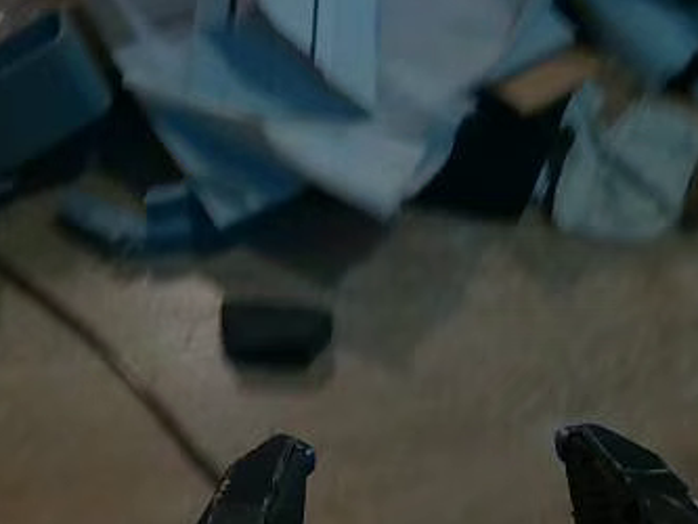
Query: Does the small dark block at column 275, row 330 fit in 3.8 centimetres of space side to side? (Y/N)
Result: Y.
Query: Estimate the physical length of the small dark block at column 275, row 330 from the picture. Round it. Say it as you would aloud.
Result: Three centimetres.
